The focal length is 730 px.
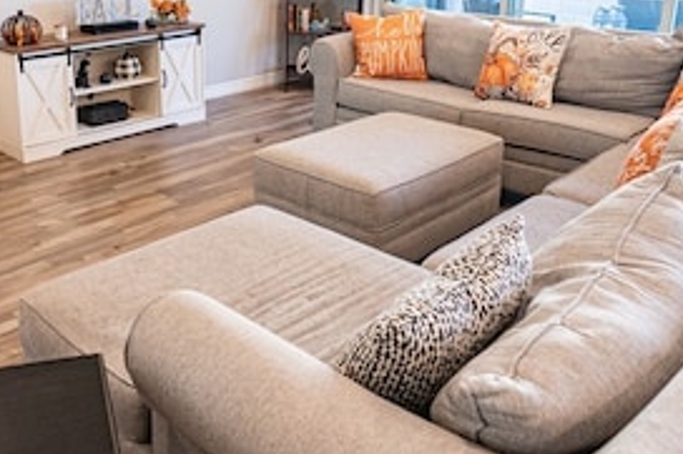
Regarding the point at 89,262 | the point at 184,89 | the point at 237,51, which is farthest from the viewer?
the point at 237,51

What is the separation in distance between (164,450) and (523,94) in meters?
2.70

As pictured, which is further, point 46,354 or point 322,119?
point 322,119

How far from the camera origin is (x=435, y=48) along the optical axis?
400cm

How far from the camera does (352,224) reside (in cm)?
267

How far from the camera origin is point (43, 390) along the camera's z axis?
1.23 m

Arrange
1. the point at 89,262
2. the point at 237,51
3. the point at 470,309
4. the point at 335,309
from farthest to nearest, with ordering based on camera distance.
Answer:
the point at 237,51
the point at 89,262
the point at 335,309
the point at 470,309

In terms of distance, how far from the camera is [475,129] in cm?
350

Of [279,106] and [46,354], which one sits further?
[279,106]

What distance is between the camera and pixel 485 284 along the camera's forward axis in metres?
1.26

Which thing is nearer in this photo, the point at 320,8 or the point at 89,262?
the point at 89,262

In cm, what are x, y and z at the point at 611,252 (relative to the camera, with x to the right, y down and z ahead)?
(45, 3, 133)

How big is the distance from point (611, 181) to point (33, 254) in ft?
7.35

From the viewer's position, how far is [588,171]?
281 centimetres

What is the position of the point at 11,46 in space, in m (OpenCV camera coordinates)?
(-1.84, -1.00, 3.74)

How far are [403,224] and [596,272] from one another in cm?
149

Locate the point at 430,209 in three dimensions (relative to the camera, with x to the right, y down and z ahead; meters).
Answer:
(0.32, -0.08, 2.87)

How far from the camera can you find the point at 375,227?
264cm

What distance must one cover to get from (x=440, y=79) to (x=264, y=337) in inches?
119

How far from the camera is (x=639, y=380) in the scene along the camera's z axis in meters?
1.11

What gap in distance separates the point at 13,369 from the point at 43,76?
2961mm

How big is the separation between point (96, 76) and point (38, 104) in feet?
2.12

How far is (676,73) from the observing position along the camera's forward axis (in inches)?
136
